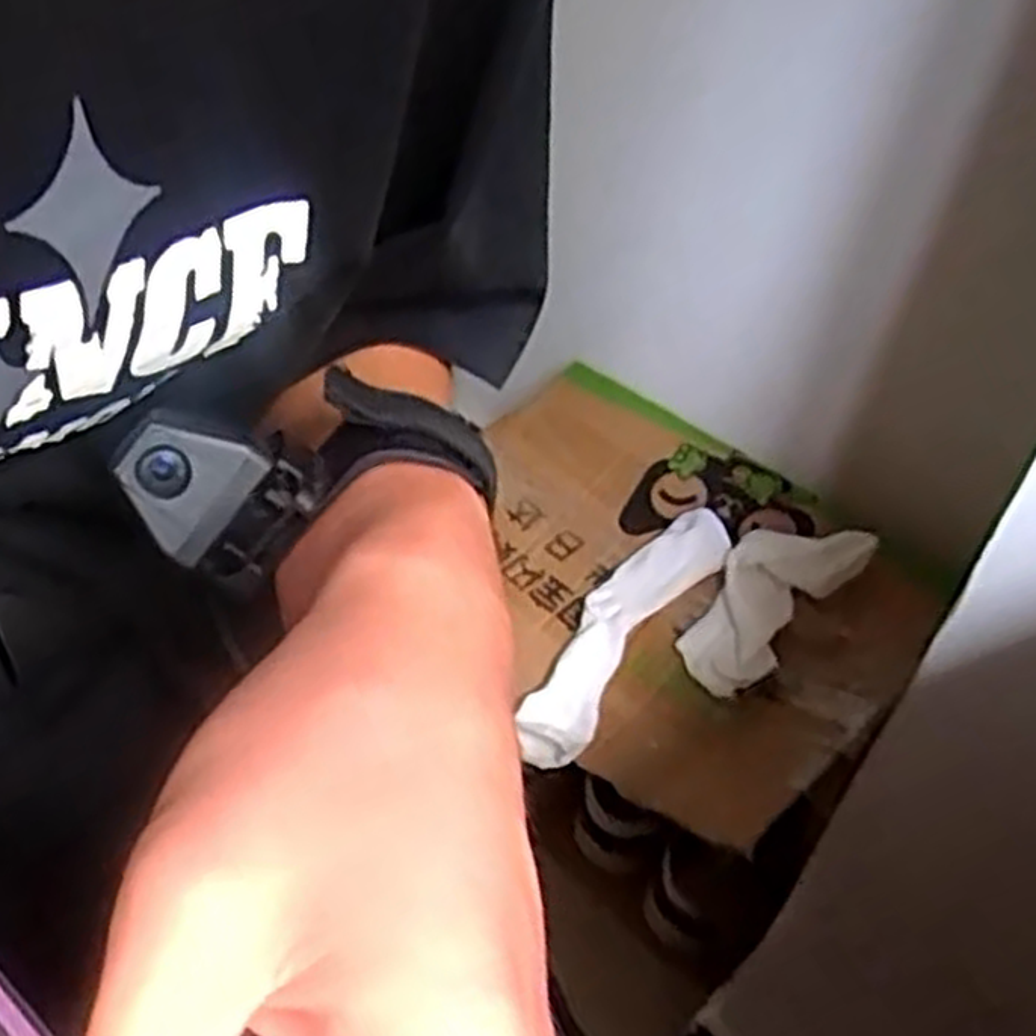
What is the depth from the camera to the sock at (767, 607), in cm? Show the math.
Edge pixels: (864, 531), (715, 697)
Physical span across the view ≈ 18.4 cm
Apparent span = √((864 - 715)² + (697 - 531)²) = 223 px
Focal length ≈ 1090 px
Distance = focal length · physical span / apparent span = 1090 · 18.4 / 223 = 89.9 cm
